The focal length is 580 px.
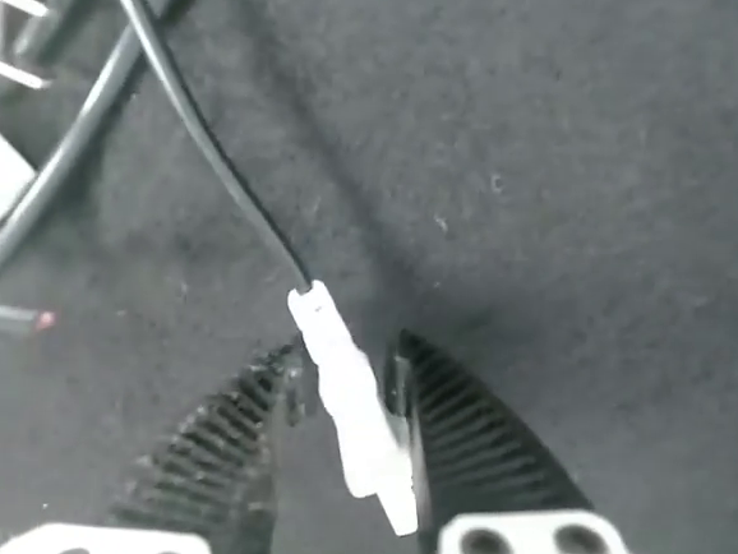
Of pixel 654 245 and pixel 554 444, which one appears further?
pixel 554 444

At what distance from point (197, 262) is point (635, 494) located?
0.439 feet

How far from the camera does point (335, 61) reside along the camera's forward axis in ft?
0.365

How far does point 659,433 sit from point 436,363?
0.242 ft

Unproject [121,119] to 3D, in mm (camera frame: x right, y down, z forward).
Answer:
(-50, -32, 118)

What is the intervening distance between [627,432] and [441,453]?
8.2cm

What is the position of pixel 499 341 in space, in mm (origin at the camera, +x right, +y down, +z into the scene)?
(32, 16, 141)

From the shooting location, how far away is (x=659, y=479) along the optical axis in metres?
0.160

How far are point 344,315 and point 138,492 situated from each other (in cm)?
6.4

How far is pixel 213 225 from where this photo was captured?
0.129 meters

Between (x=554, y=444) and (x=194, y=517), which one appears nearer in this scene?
(x=194, y=517)

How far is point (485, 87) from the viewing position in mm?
113

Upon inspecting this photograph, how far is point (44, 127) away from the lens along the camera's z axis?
119 millimetres

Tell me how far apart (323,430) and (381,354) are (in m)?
0.030

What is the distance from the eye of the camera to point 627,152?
0.118m

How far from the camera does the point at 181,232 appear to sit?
13.0cm

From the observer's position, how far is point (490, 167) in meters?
0.120

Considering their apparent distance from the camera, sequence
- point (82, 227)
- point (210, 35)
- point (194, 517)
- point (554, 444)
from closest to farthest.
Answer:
point (194, 517), point (210, 35), point (82, 227), point (554, 444)

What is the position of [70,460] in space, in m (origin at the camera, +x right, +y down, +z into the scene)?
(-0.086, 0.053, 0.166)

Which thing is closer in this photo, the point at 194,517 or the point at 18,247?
the point at 194,517

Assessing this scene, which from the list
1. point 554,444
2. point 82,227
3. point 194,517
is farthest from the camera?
point 554,444

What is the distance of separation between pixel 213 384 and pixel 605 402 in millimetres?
100

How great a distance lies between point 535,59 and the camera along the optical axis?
110mm
